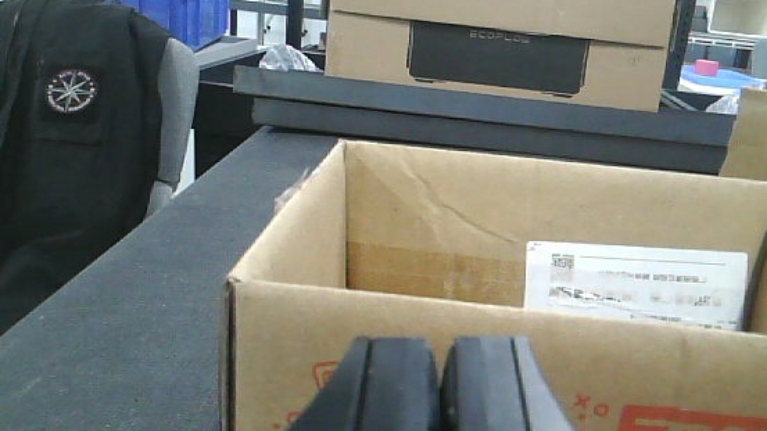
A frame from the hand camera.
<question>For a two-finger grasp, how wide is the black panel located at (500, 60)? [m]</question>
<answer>About 0.079 meters</answer>
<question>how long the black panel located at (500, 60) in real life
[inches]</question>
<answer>About 9.5 inches</answer>
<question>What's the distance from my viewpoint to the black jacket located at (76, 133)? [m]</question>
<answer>About 1.024 meters</answer>
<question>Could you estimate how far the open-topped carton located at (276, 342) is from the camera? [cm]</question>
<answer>About 19.8 centimeters</answer>
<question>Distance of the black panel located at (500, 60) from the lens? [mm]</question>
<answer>About 936 millimeters</answer>
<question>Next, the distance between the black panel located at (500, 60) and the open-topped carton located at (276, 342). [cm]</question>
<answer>About 78.2 centimeters</answer>
